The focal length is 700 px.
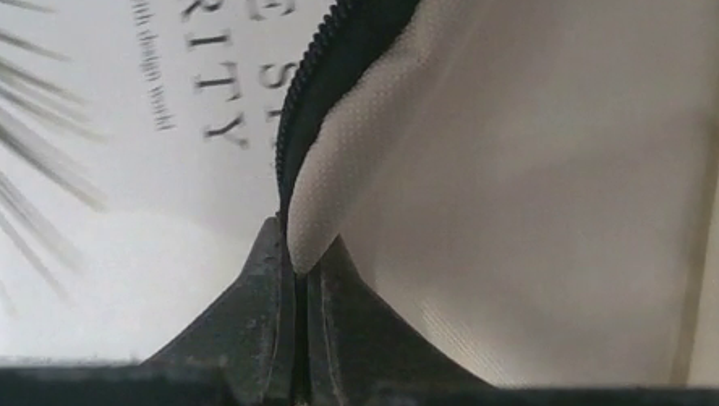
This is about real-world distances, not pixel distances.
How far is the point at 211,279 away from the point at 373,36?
12.8cm

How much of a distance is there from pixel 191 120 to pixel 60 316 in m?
0.085

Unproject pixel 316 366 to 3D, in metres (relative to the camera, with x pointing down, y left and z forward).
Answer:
(0.018, 0.005, 0.077)

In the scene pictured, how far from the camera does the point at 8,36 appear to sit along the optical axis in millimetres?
188

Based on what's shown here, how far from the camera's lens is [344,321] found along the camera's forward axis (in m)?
0.091

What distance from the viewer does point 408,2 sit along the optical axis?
0.327ft

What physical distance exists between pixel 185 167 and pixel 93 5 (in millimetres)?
51

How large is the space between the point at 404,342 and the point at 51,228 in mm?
163

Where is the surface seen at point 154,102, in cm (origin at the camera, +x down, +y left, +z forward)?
(-2.8, 5.7, 19.0)

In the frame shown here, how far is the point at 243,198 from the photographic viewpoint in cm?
19.8

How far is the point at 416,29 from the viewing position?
100 millimetres

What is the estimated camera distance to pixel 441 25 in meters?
0.101

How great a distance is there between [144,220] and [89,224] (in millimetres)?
19

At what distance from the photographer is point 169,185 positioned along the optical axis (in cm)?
20.0

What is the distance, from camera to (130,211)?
20.5cm

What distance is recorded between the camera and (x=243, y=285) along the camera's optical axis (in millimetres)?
104

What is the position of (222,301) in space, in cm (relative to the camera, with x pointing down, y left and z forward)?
(1.4, 1.9, 9.7)

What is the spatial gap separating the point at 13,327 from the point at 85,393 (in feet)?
0.735
